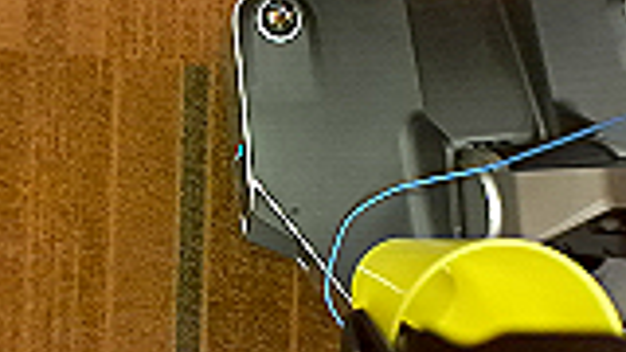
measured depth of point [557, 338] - 3.3 in.
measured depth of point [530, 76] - 20.0 in.
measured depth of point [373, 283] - 6.2 in.
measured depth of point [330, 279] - 15.5 in.
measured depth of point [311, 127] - 17.4 in.
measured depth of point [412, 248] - 6.2 in.
